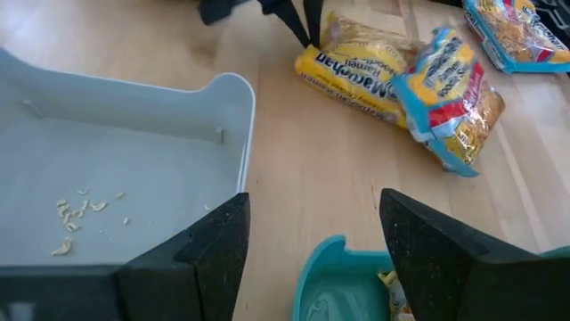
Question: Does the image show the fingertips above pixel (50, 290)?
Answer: yes

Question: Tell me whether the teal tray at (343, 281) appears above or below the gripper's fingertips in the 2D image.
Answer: below

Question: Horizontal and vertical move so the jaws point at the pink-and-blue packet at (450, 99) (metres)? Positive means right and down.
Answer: [0.130, -0.018]

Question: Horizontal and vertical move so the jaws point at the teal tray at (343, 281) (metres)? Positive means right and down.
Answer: [0.031, 0.098]

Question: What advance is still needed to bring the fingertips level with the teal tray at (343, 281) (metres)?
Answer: 0.068

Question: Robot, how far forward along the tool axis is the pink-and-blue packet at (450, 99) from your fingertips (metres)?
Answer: 0.154

